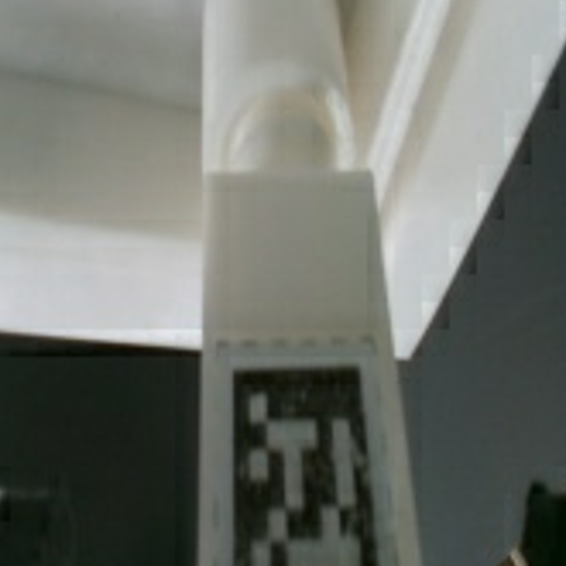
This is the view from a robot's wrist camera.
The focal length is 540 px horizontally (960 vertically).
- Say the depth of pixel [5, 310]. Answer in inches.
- Roughly 5 inches
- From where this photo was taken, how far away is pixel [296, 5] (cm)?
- Roughly 11 centimetres
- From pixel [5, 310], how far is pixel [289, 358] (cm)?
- Roughly 9 centimetres
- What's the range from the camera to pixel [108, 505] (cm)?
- Roughly 26 centimetres
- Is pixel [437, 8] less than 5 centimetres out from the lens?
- No
